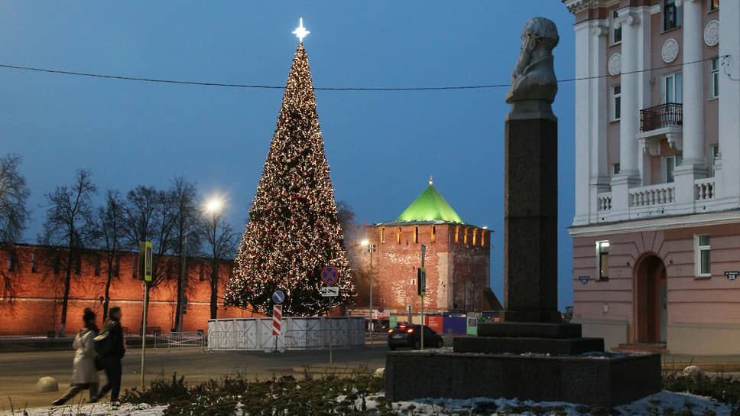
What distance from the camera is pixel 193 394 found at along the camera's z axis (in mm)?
13898

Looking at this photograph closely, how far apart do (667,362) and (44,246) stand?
145 ft

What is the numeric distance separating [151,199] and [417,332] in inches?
1224

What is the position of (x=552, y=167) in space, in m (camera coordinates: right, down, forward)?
(2.62, -0.59, 13.69)

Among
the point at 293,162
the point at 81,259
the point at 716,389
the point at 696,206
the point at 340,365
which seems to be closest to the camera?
the point at 716,389

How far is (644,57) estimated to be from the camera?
3522cm

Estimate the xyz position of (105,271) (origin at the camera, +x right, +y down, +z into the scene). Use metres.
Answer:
(-17.78, 4.25, 64.19)

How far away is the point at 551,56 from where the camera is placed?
14.3 m

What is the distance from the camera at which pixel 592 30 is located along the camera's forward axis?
37.3 m

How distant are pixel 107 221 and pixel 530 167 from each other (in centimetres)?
5460

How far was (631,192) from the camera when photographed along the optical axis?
1372 inches

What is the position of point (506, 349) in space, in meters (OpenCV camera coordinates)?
(1.83, 1.90, 12.78)

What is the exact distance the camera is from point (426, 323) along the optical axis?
70000mm

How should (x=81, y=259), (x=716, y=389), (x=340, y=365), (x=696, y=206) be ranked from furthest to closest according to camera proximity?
1. (x=81, y=259)
2. (x=696, y=206)
3. (x=340, y=365)
4. (x=716, y=389)

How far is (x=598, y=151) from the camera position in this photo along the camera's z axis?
37.1 m

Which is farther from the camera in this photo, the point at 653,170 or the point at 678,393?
the point at 653,170

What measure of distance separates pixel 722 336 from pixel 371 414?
22158 mm

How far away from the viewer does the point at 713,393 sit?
13.1m

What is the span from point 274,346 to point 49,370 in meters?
12.3

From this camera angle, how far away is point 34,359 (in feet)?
116

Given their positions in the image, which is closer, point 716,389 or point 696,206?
point 716,389

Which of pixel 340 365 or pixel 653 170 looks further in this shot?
pixel 653 170

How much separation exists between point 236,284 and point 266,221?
9.75 ft
